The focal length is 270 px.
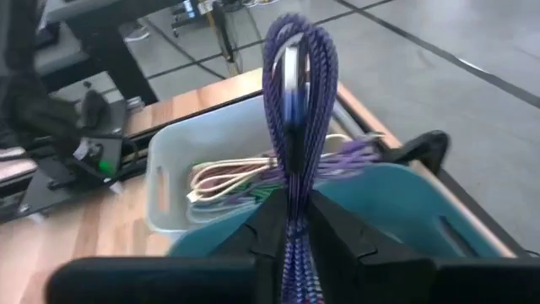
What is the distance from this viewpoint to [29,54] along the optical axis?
310mm

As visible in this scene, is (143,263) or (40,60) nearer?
(143,263)

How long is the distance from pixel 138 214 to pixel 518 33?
2.48m

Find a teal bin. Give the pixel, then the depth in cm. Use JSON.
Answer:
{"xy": [413, 212], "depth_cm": 20.8}

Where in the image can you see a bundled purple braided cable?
[297,101]

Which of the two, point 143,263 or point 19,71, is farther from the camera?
point 19,71

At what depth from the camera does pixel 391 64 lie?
188.5 centimetres

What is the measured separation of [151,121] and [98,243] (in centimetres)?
19.2

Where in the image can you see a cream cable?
[224, 178]

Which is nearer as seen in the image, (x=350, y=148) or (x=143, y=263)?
(x=143, y=263)

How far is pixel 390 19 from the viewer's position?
91.41 inches

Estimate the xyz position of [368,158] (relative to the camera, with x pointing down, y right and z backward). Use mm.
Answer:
(4, 71, -199)

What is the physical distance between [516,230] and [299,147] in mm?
1329

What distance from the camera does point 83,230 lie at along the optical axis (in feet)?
1.06

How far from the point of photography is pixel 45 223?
0.35 metres

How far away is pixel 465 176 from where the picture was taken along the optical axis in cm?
121.2

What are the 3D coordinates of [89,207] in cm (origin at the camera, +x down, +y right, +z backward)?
(6.9, -23.1, -34.8)

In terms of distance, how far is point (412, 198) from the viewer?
20.3 cm

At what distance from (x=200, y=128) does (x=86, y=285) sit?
0.912ft

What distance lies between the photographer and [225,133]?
31.7cm
